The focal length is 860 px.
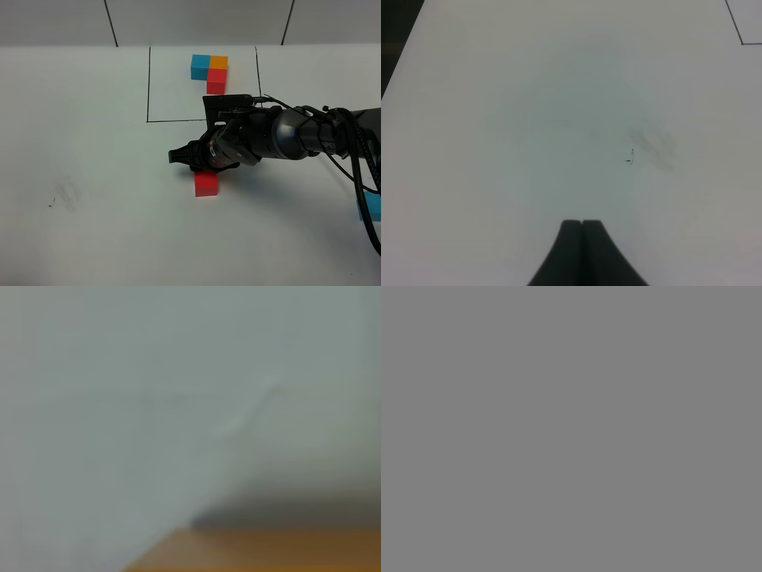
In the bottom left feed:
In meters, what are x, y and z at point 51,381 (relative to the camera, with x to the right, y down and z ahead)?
(-0.023, -0.008, 0.146)

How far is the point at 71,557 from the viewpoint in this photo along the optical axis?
14.7 centimetres

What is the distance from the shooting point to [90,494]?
146 mm

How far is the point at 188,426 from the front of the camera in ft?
0.465

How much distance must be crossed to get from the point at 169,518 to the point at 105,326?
33 mm

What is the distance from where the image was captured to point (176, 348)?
0.459 feet

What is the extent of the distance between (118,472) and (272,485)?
2.6 cm

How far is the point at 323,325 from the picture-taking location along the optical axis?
0.439ft

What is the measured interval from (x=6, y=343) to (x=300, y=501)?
55 mm

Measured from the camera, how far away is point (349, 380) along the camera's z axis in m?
0.134

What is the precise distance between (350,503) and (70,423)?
0.157 feet

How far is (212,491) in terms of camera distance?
0.464 ft

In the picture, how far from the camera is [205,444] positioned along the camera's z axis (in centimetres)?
14.1

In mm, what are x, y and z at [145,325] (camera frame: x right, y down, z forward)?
(-7, -17, 141)

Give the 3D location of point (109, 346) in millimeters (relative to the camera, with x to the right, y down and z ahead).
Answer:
(-13, -13, 143)

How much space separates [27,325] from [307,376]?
4.7 cm

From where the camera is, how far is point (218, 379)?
14.0cm
